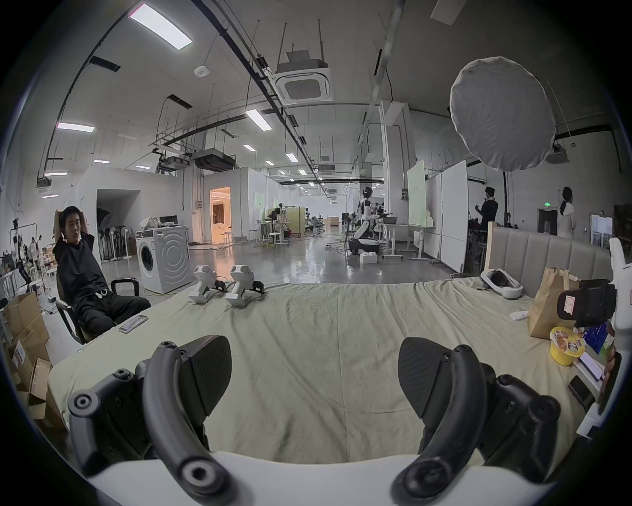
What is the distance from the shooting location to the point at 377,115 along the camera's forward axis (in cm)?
512.9

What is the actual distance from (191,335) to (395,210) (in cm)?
584.7

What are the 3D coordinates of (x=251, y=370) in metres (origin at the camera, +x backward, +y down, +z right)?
(-0.394, 0.291, -0.160)

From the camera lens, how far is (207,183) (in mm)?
6431

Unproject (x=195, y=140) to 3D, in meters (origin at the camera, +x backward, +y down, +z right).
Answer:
(-5.134, -4.184, -4.453)

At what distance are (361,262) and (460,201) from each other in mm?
2056

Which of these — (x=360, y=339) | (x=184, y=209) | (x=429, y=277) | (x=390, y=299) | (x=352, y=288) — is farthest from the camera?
(x=184, y=209)

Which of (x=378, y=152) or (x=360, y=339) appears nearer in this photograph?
(x=360, y=339)

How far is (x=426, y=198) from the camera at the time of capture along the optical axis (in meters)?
3.568

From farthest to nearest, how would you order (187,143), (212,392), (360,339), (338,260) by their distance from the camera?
(187,143) → (338,260) → (360,339) → (212,392)

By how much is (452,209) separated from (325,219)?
192.57 inches

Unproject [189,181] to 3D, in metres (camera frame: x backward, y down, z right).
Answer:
(-5.751, -2.784, -4.841)

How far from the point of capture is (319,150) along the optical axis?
23.488 ft

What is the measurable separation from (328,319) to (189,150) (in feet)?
25.657

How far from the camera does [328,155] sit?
7.330 metres

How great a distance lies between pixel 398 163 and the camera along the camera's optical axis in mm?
5152

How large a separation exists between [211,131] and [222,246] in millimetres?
4375

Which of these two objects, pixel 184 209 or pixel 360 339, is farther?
pixel 184 209

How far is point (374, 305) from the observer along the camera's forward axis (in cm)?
75.5

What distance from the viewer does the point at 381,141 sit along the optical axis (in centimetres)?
584.0

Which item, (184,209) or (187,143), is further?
(184,209)

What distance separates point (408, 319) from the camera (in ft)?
2.015

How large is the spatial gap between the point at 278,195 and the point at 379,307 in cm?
727.7
